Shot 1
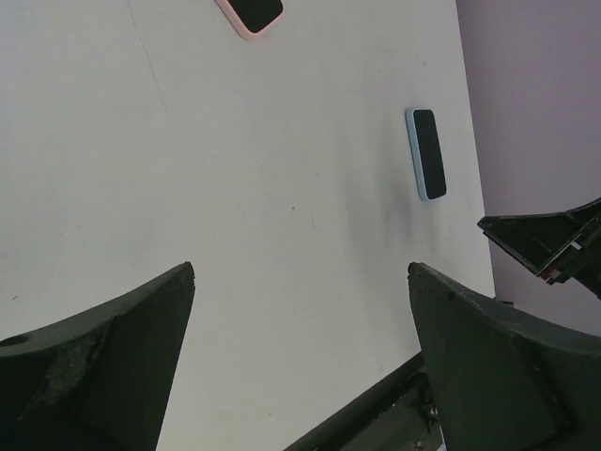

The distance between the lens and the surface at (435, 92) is 64.9 centimetres.
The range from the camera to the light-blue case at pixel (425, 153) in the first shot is 58.9 centimetres.
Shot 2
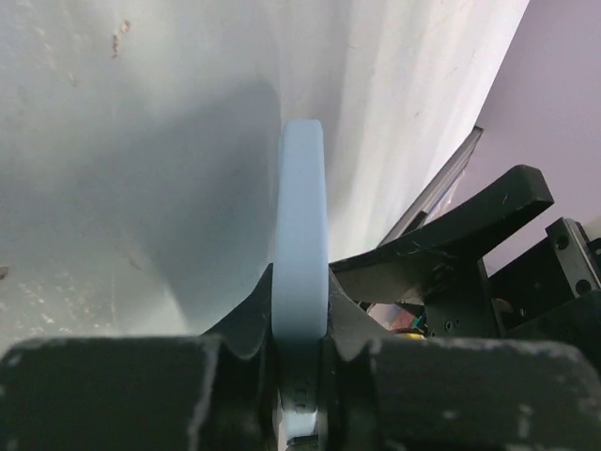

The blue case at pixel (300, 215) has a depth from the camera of 9.2 centimetres.
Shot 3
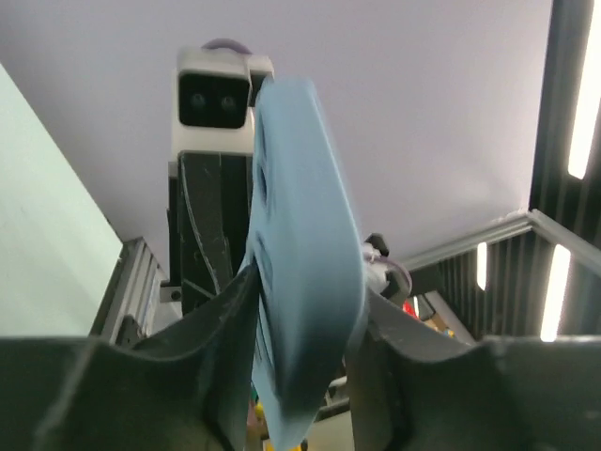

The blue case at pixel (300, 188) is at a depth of 8.9 centimetres.
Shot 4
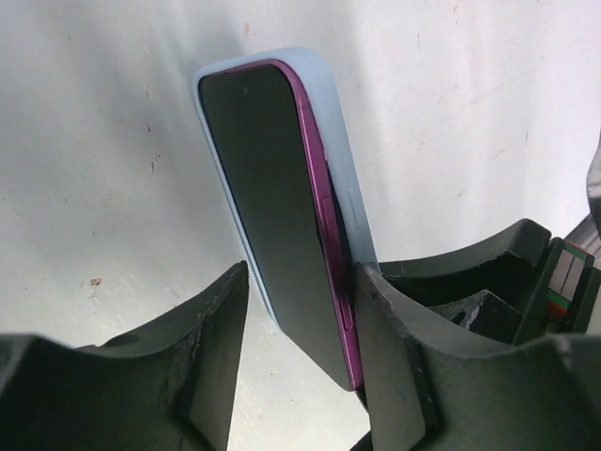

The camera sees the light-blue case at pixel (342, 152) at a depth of 12.3 centimetres.
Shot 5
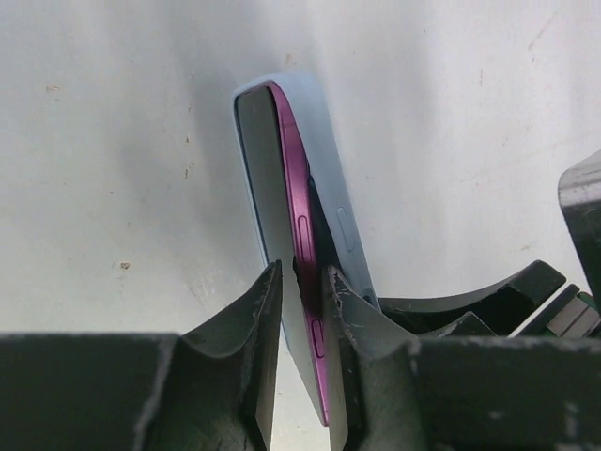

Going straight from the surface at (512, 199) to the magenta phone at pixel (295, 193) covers 19.3 centimetres.
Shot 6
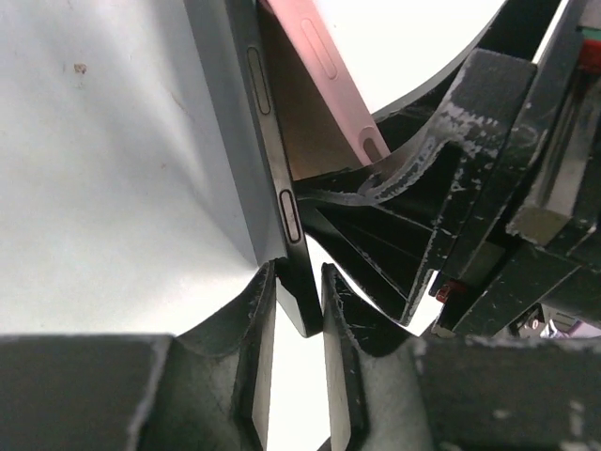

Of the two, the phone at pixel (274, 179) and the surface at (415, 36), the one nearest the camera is the phone at pixel (274, 179).
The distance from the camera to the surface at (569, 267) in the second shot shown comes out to 14.3 centimetres.
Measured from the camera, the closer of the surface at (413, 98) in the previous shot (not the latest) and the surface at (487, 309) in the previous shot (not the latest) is the surface at (487, 309) in the previous shot (not the latest).
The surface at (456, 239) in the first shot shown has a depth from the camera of 66.6 centimetres.
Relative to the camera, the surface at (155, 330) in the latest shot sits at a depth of 16.7 centimetres.
